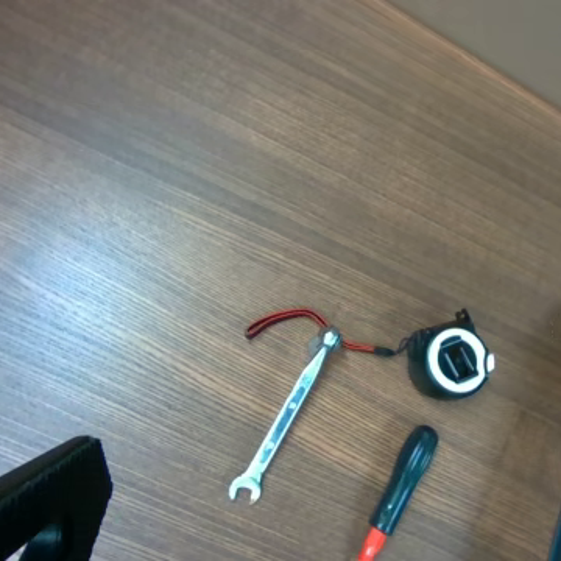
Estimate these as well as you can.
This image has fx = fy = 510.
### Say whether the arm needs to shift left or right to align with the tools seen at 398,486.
Right

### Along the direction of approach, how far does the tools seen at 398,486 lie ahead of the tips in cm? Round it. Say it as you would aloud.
Eighteen centimetres

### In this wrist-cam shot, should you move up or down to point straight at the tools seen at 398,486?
Down

